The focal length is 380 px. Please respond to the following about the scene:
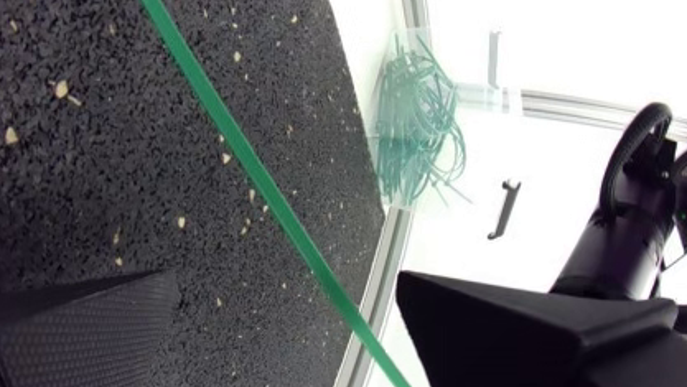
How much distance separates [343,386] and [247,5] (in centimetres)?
49.6

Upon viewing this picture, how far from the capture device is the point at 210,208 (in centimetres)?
16.3

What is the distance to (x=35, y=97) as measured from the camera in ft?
0.249

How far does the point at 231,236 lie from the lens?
0.600 feet

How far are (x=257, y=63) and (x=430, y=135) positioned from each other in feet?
0.800

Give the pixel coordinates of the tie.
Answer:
[234,139]

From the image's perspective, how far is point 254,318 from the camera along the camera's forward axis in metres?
0.216

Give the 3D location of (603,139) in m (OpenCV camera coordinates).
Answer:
(0.569, -0.109, 0.662)

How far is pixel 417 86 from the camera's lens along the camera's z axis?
17.15 inches

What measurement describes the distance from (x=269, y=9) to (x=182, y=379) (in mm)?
199

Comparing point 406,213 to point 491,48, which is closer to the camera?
point 491,48

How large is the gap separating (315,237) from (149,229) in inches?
6.82

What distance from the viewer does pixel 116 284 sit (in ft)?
0.216

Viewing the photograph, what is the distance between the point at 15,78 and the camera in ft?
0.224

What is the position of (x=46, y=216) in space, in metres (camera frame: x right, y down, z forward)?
(-0.087, 0.008, 0.085)

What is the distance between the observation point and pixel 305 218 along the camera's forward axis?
0.270 m

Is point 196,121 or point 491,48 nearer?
point 196,121

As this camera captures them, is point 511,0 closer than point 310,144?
No
